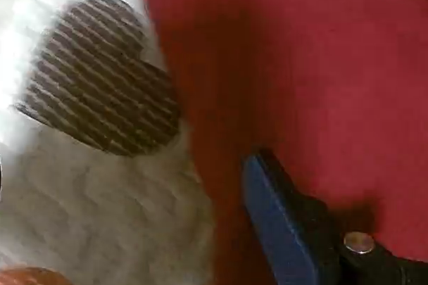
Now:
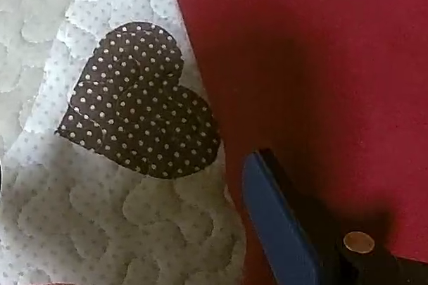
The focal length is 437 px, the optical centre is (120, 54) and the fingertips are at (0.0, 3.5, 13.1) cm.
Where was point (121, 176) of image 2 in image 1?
[81, 153]
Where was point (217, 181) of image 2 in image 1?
[181, 160]
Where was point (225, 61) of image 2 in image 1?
[187, 39]
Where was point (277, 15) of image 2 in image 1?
out of view
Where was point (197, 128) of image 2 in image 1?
[159, 104]
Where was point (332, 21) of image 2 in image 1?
[297, 2]
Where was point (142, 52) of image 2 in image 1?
[101, 24]
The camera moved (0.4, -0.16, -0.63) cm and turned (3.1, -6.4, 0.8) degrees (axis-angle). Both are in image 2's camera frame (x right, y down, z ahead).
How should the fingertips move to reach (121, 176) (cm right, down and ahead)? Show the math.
Match in image 1: (81, 153)
Lens distortion: too large to triangulate
Depth ≈ 18.4 cm
Right of the camera ≈ 0.0 cm
Down from the camera ≈ 5.3 cm
From the fingertips = (right, down, depth) − fingertips = (0.0, 5.3, 18.4) − (0.0, 3.5, 13.1) = (0.0, 1.8, 5.3) cm
Between the fingers? no
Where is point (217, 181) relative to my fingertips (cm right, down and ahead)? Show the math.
Match in image 1: (181, 160)
Lens distortion: too large to triangulate
Depth ≈ 18.1 cm
Right of the camera ≈ 4.2 cm
Down from the camera ≈ 5.6 cm
From the fingertips = (right, down, depth) − fingertips = (4.2, 5.6, 18.1) − (0.0, 3.5, 13.1) = (4.2, 2.1, 5.0) cm
Between the fingers? no
